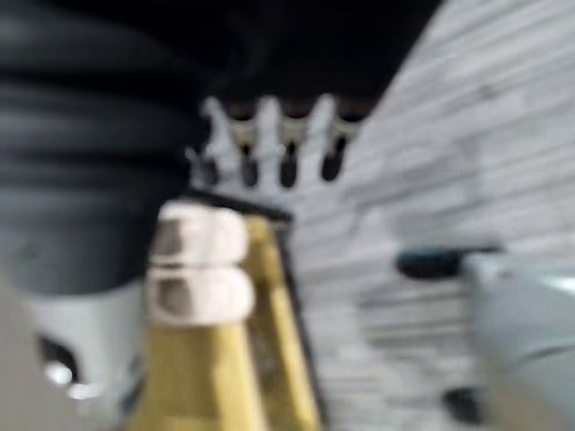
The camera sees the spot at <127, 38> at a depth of 3.3 inches.
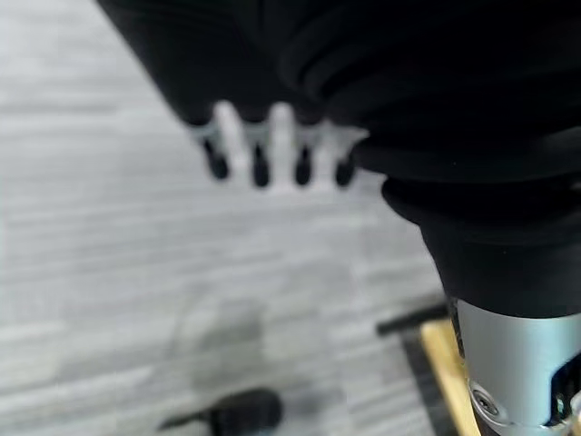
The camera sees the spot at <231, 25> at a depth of 3.0 inches.
